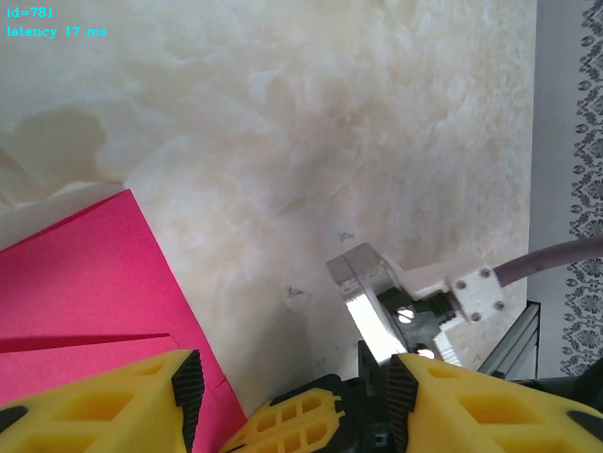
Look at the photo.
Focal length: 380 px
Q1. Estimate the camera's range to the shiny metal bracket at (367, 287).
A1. 14.3 cm

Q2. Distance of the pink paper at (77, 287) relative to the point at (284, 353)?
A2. 11.3 cm

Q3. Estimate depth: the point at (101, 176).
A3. 13.1 cm

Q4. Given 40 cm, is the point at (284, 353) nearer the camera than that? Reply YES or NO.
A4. YES

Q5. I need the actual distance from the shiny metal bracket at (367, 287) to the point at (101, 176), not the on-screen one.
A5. 10.3 cm

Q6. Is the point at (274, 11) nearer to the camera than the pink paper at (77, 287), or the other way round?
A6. The pink paper at (77, 287)

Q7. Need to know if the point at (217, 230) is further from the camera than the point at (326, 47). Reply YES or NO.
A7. NO

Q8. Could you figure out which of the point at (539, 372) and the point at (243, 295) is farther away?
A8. The point at (539, 372)

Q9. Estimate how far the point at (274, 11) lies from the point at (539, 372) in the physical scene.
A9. 74.0 cm

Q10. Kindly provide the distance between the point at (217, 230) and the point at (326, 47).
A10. 12.1 cm

